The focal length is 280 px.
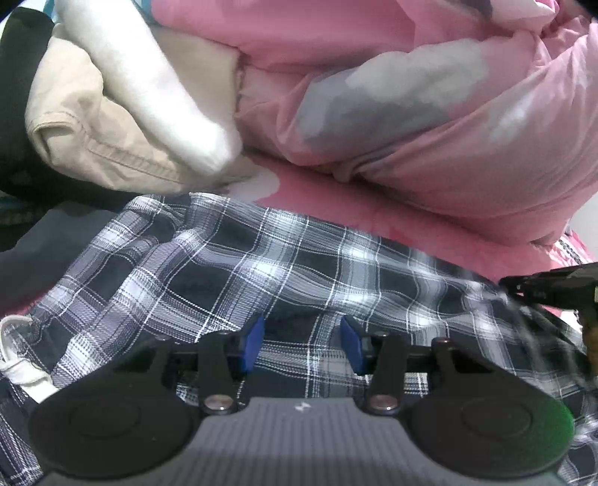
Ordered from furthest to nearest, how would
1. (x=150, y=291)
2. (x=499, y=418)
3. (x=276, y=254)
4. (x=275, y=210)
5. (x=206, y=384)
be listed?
(x=275, y=210), (x=276, y=254), (x=150, y=291), (x=206, y=384), (x=499, y=418)

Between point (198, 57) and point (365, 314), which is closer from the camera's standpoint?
point (365, 314)

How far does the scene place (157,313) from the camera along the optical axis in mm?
129

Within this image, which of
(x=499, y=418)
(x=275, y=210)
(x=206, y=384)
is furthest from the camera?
(x=275, y=210)

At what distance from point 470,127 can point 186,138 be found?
0.238m

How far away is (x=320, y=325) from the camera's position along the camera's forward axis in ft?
0.523

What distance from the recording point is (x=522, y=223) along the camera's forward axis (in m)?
0.283

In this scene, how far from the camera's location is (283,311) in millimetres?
161

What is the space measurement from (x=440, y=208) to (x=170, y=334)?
0.297m

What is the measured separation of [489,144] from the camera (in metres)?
0.184

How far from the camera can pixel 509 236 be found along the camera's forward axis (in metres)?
0.313

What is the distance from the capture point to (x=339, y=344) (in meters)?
0.151

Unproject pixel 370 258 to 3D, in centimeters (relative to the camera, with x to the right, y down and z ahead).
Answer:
(5.7, 0.2, 22.6)

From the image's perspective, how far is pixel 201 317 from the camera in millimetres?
140

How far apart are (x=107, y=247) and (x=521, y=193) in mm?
362

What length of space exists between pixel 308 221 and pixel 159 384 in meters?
0.198

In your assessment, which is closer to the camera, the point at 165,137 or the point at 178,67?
the point at 165,137

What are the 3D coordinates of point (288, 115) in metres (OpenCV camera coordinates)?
(-0.013, -0.145, 0.264)

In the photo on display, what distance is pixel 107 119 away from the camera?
13.8 cm

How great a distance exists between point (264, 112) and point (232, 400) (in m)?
0.297

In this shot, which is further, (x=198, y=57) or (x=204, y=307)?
(x=198, y=57)

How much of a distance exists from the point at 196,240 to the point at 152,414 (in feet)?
0.473

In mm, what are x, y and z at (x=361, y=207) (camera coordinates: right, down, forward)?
(68, -54, 305)
